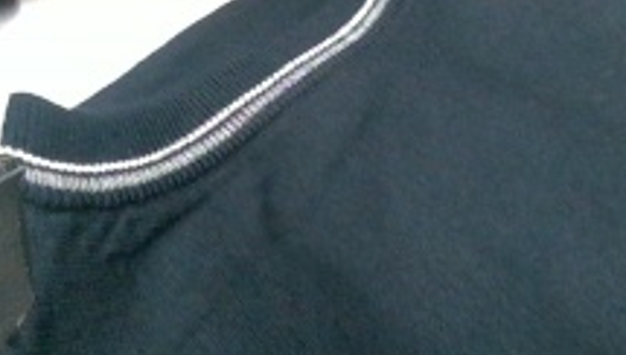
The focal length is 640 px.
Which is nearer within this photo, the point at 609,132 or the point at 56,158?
the point at 56,158

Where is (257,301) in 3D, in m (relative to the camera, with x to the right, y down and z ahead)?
(-0.013, 0.030, 0.152)

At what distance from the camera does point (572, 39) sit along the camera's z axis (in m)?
0.228

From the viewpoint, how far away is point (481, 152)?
18.9 centimetres

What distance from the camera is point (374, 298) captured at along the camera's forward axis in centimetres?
15.5

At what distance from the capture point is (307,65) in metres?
0.205

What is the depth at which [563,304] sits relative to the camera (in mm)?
156

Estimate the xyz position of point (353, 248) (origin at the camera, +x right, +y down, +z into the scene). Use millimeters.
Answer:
(10, 18, 164)

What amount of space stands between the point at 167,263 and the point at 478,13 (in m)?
0.149

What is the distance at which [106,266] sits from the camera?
15.3cm

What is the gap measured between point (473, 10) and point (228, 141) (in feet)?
0.368

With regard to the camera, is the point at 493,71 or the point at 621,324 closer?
the point at 621,324

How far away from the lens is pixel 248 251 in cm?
16.2

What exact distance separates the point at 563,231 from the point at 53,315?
0.427 ft

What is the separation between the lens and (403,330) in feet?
0.491

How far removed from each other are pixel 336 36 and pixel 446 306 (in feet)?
0.343

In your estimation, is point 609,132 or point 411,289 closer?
point 411,289

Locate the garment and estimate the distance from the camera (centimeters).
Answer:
[484, 216], 17.3 centimeters
